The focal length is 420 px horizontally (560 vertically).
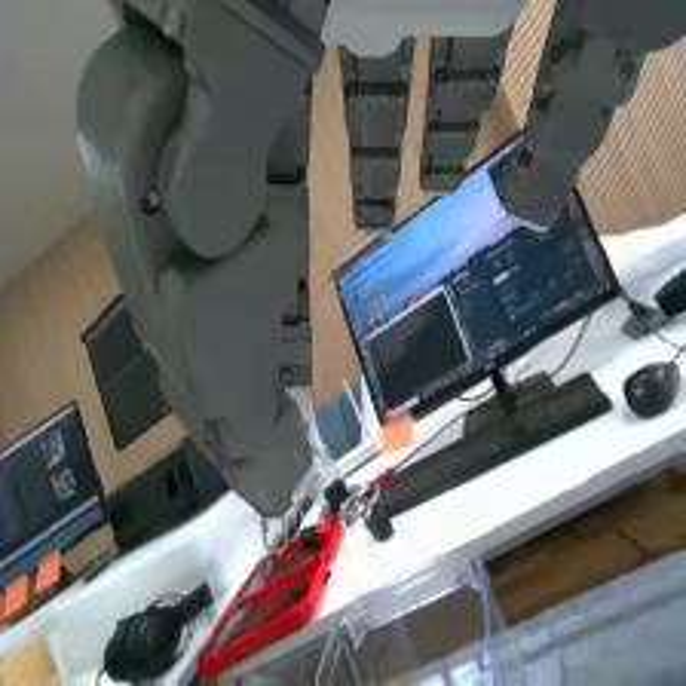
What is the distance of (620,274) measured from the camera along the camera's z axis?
0.86 metres

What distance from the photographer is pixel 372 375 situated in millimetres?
1006

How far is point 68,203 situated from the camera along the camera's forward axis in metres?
3.21

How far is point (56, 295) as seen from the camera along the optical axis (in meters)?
3.19

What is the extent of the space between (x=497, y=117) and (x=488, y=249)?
1.85 m

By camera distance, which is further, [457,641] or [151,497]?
[151,497]

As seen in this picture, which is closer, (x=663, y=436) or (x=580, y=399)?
(x=663, y=436)

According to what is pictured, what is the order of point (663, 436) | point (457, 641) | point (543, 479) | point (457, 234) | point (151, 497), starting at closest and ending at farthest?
1. point (457, 641)
2. point (663, 436)
3. point (543, 479)
4. point (457, 234)
5. point (151, 497)

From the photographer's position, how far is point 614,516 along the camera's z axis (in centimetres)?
154.0

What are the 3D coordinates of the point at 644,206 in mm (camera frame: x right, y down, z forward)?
(1555, -533, 2177)

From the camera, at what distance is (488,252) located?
908 millimetres

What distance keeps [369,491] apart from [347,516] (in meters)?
0.08

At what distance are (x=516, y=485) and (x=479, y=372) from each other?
0.32m

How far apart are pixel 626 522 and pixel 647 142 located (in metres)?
1.54

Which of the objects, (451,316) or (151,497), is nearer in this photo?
(451,316)

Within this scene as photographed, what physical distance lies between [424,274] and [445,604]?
0.74m

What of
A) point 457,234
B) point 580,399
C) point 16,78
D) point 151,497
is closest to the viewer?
point 580,399

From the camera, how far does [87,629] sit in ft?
3.29

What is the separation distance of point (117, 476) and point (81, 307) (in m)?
1.00

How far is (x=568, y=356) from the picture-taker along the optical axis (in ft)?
3.09

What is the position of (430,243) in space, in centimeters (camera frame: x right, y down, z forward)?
(18.9, -16.9, 95.9)

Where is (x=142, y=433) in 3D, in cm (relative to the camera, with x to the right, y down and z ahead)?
(-62.3, 21.0, 126.8)

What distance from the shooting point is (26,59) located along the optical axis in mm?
2775
